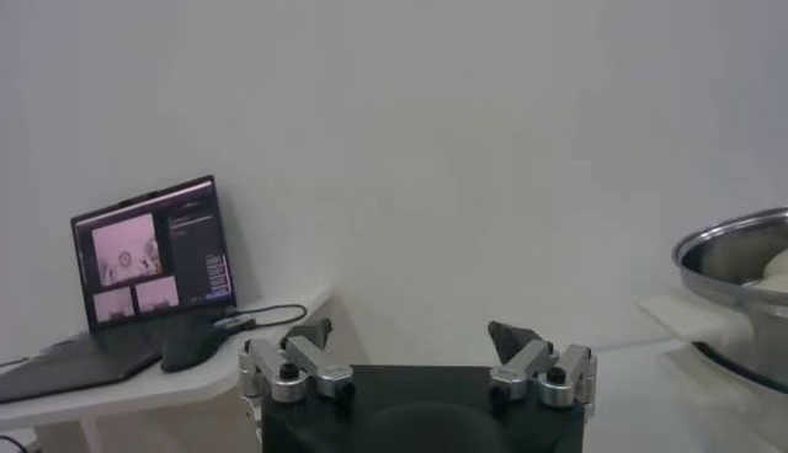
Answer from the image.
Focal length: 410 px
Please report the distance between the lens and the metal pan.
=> It's roughly 43.1 cm from the lens.
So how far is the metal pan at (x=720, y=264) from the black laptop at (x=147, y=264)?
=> Just about 93.6 cm.
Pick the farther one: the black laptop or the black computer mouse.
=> the black laptop
